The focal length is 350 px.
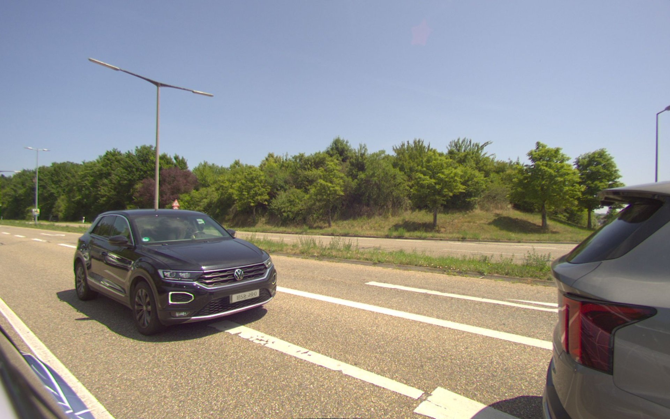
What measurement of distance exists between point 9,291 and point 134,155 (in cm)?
6691

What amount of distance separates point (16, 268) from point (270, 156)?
49.4 metres

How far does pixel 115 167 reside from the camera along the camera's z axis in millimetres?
63511

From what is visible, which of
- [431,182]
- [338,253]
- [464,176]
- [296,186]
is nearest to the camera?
[338,253]

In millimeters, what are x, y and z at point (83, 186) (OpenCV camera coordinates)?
(-49936, -4255, 70631)

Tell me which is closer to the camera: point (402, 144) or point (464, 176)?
point (464, 176)

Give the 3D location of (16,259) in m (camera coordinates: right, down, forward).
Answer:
(-10.16, 1.63, 11.28)

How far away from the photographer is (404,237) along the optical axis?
20.9 metres

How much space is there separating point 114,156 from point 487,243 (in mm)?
68225

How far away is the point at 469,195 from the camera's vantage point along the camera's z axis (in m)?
32.5

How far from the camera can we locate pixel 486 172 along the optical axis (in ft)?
116

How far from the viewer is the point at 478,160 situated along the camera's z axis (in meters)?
35.8

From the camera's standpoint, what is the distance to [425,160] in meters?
28.9

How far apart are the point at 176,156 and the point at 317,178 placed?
2954cm

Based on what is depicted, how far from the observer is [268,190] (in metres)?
38.0

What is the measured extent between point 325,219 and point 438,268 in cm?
2541

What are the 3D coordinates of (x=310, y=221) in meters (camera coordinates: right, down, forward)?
(-1.91, 1.22, 33.86)

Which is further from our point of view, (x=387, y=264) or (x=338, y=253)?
(x=338, y=253)

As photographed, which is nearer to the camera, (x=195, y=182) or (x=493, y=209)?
(x=493, y=209)

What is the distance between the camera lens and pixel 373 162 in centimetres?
3278

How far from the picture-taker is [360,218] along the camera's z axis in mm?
32480

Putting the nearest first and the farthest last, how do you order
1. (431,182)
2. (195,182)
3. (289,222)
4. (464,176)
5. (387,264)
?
1. (387,264)
2. (431,182)
3. (464,176)
4. (289,222)
5. (195,182)

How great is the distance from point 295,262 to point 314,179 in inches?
1048
